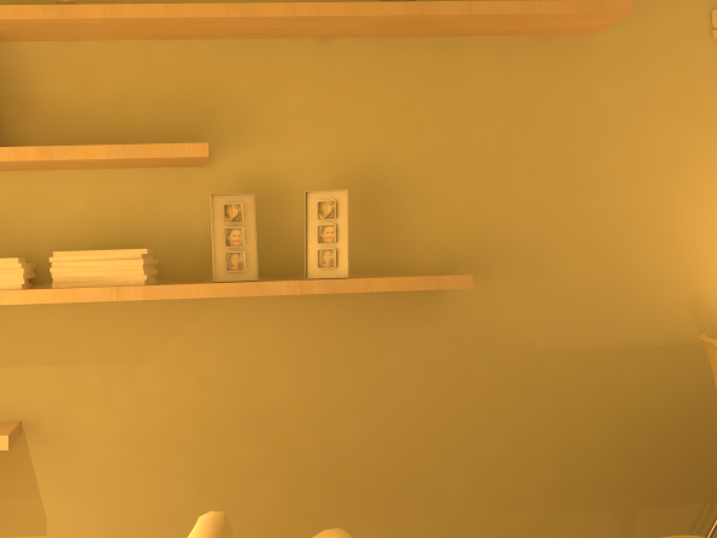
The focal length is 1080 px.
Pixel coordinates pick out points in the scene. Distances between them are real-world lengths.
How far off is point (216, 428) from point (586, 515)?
1216 mm

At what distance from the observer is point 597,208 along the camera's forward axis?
3.56 meters

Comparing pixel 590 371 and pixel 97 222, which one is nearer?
pixel 97 222

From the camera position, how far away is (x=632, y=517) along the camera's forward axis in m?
3.58

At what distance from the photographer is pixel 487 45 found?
349 cm

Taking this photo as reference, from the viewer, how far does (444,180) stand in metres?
3.46

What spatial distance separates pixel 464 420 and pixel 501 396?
144 mm

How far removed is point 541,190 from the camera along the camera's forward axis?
3.52 m

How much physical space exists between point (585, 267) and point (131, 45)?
5.28 feet

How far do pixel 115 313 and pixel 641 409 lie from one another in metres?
1.71

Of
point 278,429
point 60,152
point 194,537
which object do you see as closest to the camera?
point 194,537

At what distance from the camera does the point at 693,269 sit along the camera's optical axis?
3615mm

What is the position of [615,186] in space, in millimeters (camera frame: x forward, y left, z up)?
(3567, -828, 269)

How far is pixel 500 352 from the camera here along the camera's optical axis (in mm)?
3495

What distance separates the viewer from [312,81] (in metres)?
3.38

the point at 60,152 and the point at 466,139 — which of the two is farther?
the point at 466,139

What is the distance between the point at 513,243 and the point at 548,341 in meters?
0.33

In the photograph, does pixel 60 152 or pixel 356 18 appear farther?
pixel 356 18

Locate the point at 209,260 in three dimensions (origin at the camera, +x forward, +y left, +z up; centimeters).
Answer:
(332, 46, 3)

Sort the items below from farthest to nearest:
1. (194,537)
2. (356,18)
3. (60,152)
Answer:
(356,18) → (60,152) → (194,537)

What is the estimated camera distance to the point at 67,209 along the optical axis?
10.6ft

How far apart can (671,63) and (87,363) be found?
2.11m

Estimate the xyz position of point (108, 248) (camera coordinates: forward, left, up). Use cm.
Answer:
(326, 77, 6)
